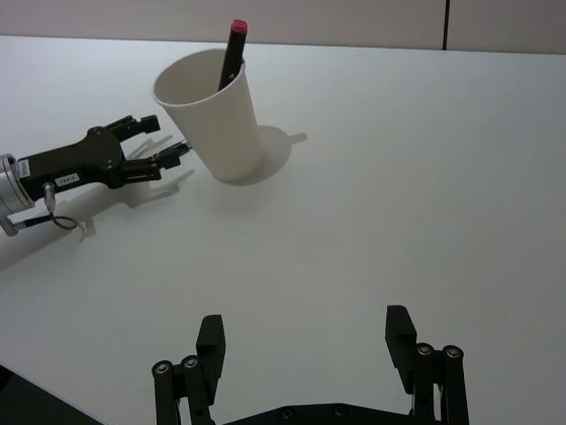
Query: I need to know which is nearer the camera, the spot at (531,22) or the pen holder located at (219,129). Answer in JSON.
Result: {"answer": "pen holder located at (219,129)"}
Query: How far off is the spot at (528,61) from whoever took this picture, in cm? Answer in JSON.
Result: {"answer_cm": 44.3}
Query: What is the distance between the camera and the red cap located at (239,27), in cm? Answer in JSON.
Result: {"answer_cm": 33.7}
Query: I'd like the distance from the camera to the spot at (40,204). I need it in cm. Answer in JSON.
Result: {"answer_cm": 48.3}
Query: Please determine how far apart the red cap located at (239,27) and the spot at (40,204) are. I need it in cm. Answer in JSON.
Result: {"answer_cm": 32.7}
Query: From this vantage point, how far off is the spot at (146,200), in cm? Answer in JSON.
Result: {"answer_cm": 44.8}
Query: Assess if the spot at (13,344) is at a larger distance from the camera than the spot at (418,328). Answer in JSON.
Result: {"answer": true}
